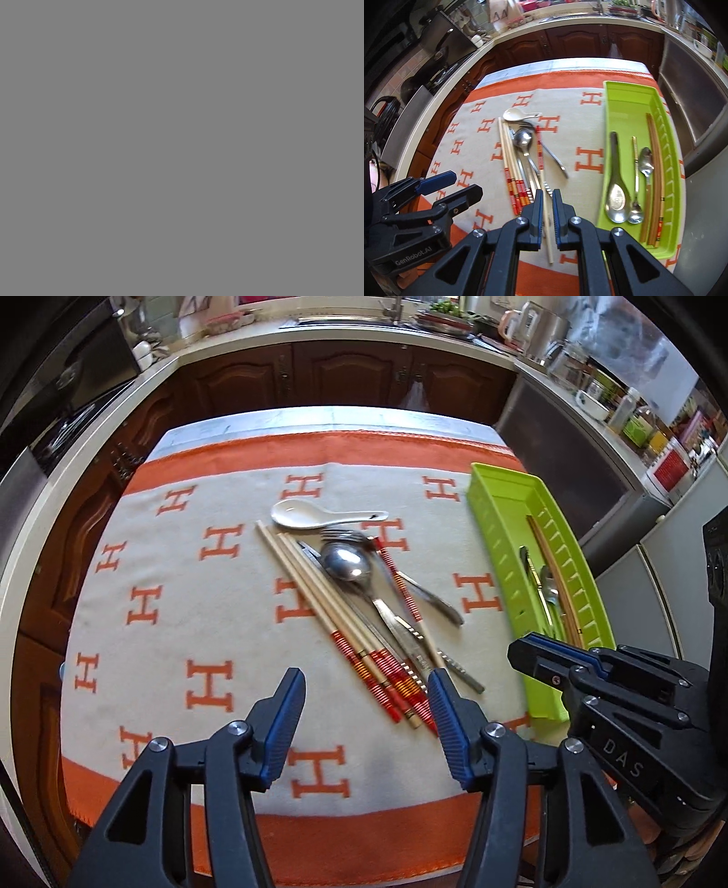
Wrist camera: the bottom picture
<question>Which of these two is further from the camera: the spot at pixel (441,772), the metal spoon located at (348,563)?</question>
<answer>The metal spoon located at (348,563).</answer>
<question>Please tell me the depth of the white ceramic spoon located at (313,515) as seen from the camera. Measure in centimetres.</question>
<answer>28 centimetres.</answer>
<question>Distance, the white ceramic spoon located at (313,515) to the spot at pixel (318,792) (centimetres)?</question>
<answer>26 centimetres.</answer>
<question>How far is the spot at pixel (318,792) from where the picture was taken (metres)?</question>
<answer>0.18 metres.</answer>
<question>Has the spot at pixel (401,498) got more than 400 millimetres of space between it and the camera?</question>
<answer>No.</answer>
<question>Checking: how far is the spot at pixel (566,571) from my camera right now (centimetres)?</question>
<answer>27 centimetres.</answer>
